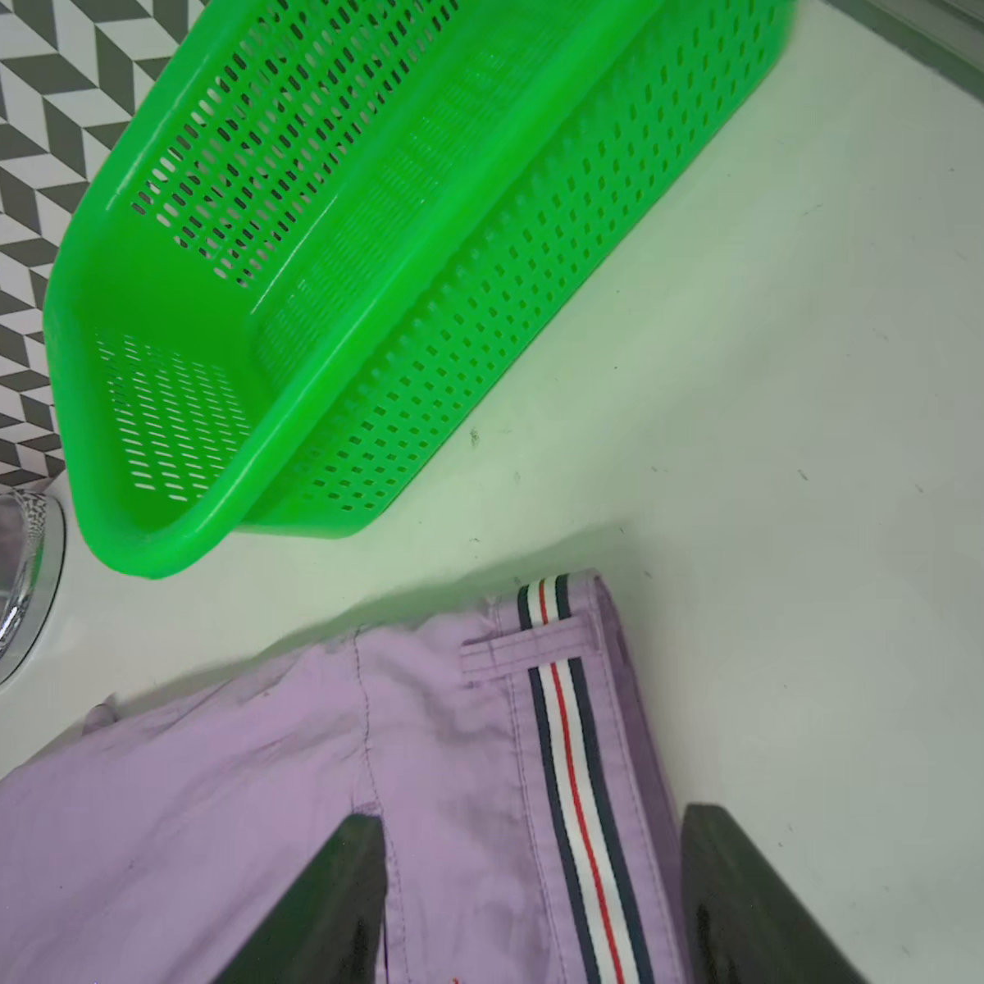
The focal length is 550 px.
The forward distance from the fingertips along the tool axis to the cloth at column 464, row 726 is 88 millimeters.
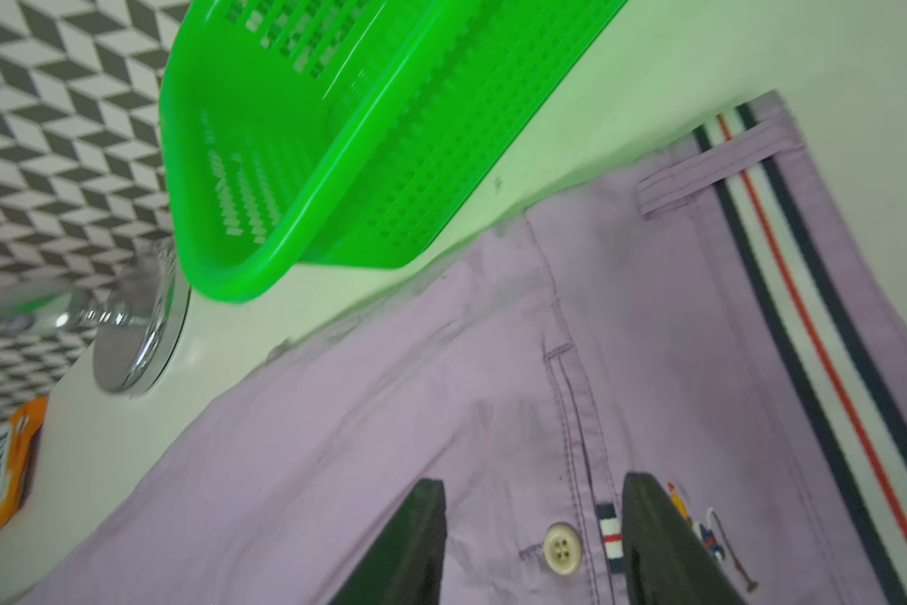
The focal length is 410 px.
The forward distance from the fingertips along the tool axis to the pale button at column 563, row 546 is 31 millimeters.
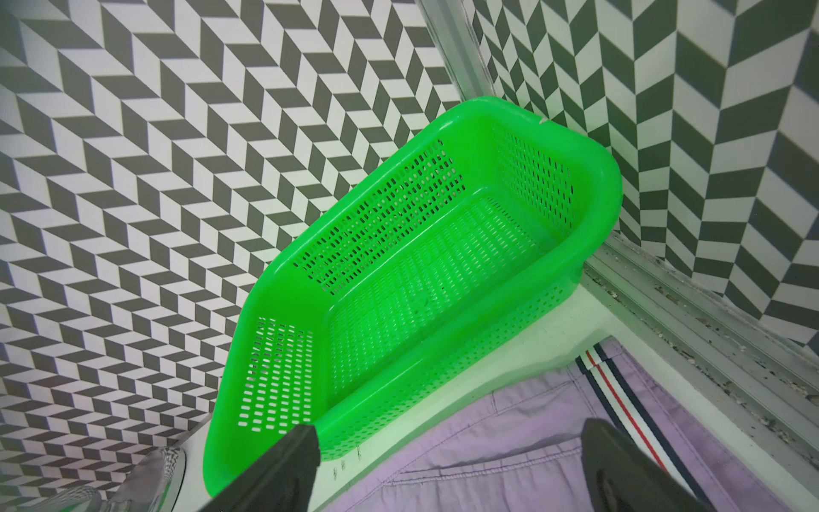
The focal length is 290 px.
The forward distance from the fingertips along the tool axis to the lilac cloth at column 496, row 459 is 66 millimeters.
